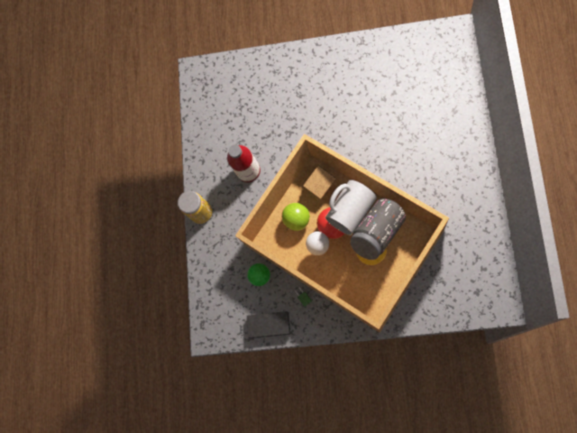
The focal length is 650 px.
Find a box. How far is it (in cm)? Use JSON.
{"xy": [319, 181], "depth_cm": 160.6}
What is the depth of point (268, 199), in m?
1.578
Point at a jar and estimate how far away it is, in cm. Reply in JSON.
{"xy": [378, 229], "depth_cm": 145.7}
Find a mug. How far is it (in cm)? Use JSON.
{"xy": [350, 207], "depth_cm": 148.5}
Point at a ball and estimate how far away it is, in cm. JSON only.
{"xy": [317, 244], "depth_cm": 153.5}
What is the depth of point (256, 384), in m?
2.217
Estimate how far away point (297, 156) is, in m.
1.591
